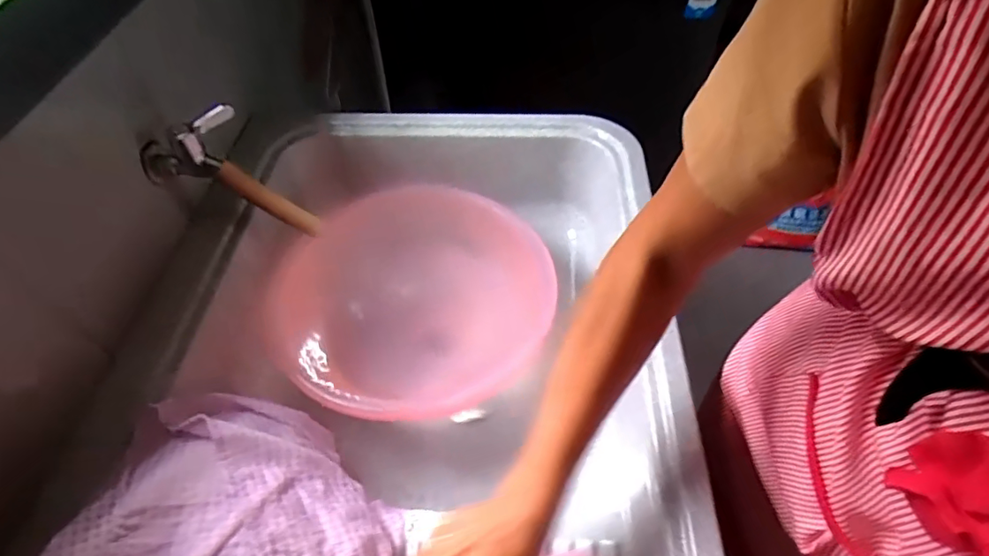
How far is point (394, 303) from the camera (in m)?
0.60
